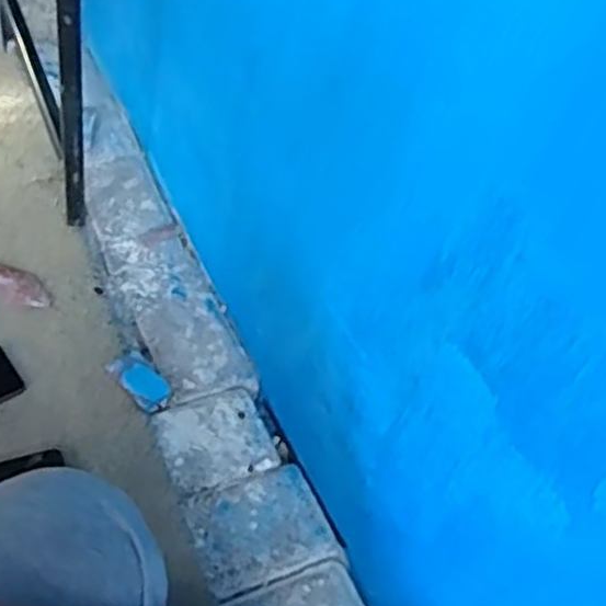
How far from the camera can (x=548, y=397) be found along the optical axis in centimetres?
52.5

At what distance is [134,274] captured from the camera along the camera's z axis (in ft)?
3.375

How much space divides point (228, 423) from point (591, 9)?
1.919 feet

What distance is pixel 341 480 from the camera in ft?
2.705

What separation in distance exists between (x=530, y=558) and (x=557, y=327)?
17.1 cm

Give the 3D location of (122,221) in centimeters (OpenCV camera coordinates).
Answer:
(-24.9, -11.2, 108.4)

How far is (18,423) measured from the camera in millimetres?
843

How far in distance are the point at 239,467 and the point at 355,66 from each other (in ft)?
1.441

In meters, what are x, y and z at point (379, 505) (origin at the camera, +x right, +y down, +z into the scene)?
(0.065, 0.183, 0.752)

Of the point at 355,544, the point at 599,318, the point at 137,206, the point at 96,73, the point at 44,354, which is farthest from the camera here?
the point at 96,73

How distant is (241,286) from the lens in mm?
966

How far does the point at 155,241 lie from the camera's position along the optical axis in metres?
1.076

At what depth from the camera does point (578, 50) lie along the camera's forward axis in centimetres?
45.6

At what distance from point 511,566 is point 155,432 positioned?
0.413 m

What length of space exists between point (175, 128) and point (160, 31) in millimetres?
130

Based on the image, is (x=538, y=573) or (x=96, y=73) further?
(x=96, y=73)

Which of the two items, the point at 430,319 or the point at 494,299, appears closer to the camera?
the point at 494,299

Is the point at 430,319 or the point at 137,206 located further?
the point at 137,206

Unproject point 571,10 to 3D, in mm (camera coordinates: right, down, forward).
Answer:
(137, -153, 454)

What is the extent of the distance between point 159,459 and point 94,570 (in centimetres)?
28.2

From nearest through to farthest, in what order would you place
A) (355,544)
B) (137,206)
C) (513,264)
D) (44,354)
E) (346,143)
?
(513,264), (346,143), (355,544), (44,354), (137,206)

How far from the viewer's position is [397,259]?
25.27 inches

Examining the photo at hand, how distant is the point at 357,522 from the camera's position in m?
0.802
